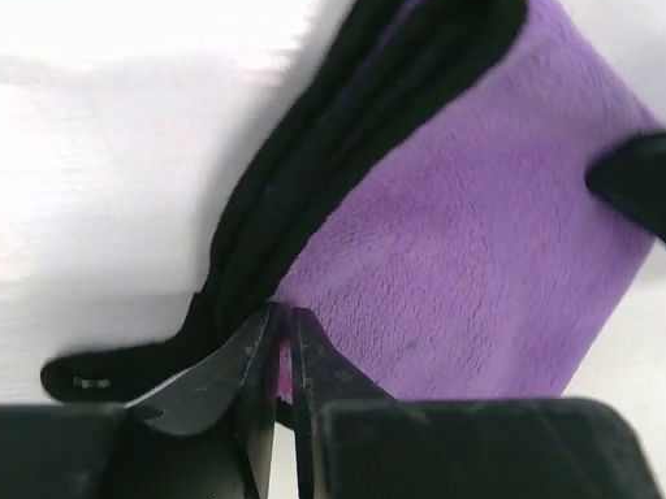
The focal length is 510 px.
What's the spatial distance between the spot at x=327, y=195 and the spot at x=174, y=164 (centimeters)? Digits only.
4.3
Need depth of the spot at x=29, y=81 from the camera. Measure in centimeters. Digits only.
11.8
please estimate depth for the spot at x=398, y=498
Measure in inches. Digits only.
1.3
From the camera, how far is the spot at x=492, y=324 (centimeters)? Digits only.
18.1
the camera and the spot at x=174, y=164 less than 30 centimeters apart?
Yes
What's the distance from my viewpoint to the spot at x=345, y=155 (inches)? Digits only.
5.6
